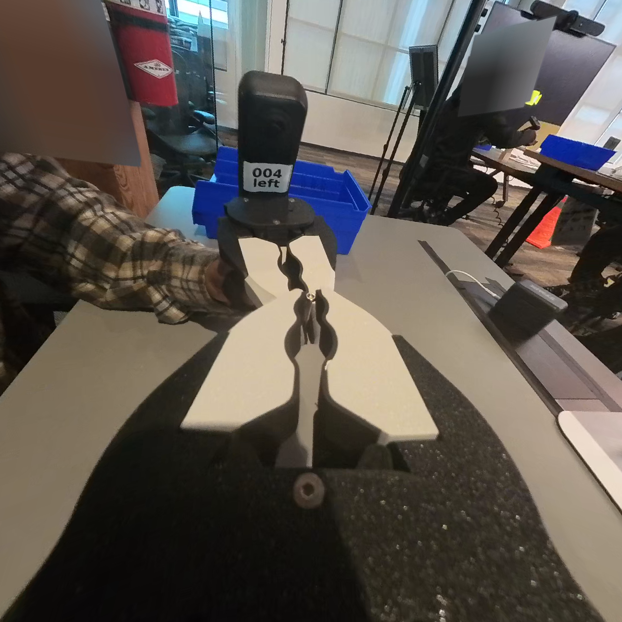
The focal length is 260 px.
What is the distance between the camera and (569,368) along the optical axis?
395mm

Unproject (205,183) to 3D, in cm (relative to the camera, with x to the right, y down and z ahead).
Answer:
(-15.8, -19.2, 39.3)

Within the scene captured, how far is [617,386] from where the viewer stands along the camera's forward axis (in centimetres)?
38.5

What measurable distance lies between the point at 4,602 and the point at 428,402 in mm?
265

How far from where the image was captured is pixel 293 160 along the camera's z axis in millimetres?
208

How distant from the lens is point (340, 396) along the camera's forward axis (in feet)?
0.236

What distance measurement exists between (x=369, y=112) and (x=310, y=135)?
1.028 meters

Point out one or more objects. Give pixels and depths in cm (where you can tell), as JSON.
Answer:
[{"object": "blue bin", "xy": [336, 198]}, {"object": "nut", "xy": [310, 296]}, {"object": "red extinguisher", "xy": [148, 67], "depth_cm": 51.1}, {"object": "black box", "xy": [525, 309], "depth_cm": 43.3}]

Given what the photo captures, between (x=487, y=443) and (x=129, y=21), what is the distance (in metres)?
0.768

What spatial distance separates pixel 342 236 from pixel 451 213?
7.483 feet

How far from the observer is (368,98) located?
4.163 meters

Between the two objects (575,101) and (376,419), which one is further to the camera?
(575,101)

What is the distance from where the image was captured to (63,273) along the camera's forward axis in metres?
0.323

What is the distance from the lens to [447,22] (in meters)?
3.665

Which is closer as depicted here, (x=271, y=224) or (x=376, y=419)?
(x=376, y=419)

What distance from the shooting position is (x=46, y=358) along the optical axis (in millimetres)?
256

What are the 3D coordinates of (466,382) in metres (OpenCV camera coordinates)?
(0.201, 0.092, 0.336)

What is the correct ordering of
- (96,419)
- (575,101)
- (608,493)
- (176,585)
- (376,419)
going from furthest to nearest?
(575,101)
(608,493)
(96,419)
(376,419)
(176,585)
